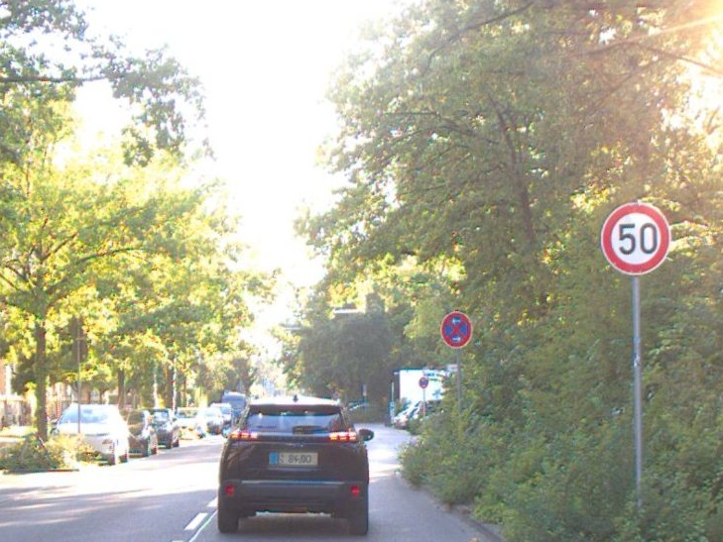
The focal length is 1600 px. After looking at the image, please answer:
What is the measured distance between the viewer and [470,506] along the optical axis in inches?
862

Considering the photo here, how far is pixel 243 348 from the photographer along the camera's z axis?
74358mm

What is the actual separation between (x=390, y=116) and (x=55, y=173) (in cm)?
1332

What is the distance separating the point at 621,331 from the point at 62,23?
27.5ft

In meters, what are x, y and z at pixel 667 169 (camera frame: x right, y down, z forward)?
(4.93, -1.54, 26.02)

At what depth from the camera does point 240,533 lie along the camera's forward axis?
18.3 m

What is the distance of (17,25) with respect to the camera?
77.8 ft

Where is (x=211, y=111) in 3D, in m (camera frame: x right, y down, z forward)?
(-2.13, -2.16, 22.96)

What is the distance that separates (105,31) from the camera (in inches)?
874

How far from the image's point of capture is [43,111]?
929 inches

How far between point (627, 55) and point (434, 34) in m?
3.97

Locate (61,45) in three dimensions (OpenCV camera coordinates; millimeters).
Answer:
(-4111, -2942, 22188)

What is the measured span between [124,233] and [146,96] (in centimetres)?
1835

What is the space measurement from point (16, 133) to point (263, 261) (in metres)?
53.1

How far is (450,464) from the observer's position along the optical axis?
25.0 meters

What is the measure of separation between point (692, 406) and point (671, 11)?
5.33 meters

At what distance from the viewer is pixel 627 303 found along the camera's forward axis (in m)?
21.0

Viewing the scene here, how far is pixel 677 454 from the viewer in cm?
1515
